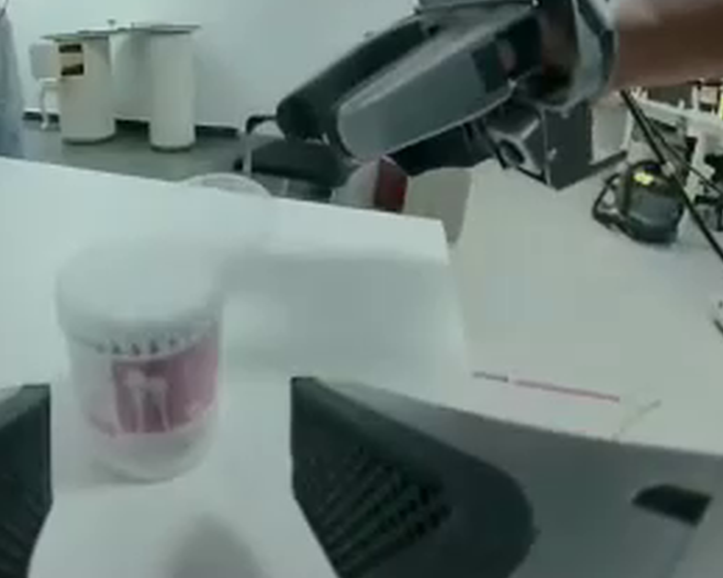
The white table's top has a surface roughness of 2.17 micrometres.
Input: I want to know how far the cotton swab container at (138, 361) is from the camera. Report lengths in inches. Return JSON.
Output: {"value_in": 4.3}
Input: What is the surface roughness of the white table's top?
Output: 2.17 micrometres
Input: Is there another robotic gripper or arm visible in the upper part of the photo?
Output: Yes, a dark grey and black robotic gripper is visible near the top.
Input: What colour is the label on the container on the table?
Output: Pink and white
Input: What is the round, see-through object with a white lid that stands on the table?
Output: It is a plastic container that looks like a tub of cotton swabs.
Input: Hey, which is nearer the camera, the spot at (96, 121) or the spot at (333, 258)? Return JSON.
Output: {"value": "spot at (333, 258)"}
